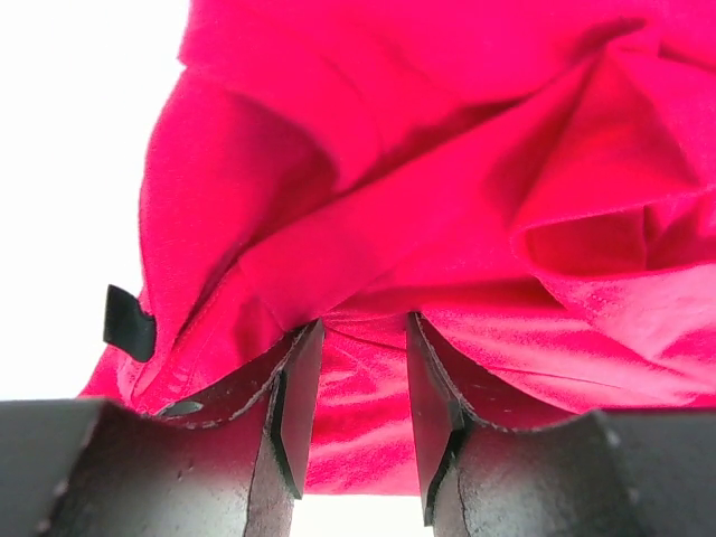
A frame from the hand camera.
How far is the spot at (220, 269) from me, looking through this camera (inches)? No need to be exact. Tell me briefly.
I'd say 5 inches.
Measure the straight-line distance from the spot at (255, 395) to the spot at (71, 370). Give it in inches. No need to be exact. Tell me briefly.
The distance is about 4 inches.
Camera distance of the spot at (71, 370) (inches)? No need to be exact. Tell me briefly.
Estimated at 6 inches.
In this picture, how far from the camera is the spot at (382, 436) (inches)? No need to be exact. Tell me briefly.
The camera is 7 inches from the spot at (382, 436).
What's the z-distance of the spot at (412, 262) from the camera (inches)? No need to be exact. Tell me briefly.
I'd say 5 inches.
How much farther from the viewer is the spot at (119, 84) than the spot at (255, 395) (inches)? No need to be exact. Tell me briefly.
That's about 1 inch.
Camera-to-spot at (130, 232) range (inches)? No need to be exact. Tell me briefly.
Close to 5 inches.
